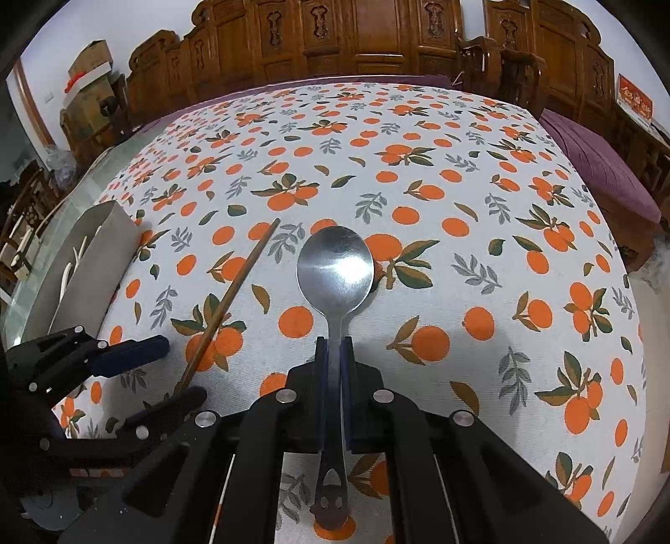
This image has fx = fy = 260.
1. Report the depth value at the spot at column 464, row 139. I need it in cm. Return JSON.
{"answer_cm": 24.5}
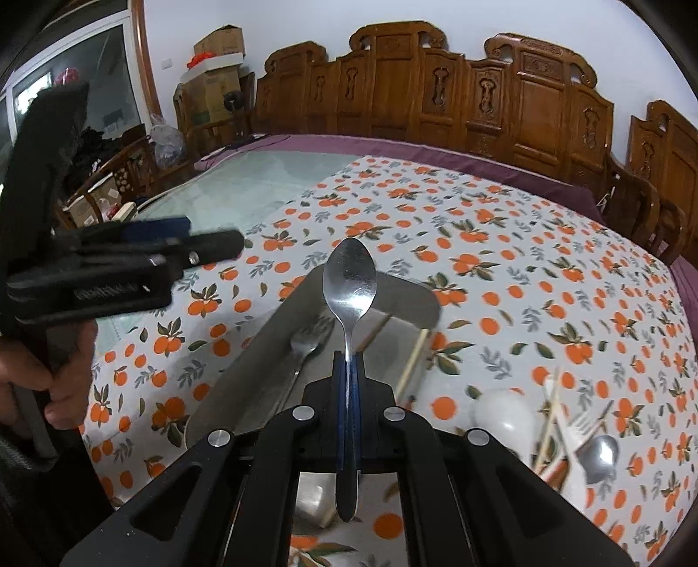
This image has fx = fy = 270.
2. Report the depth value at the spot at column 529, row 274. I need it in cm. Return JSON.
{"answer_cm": 29.2}
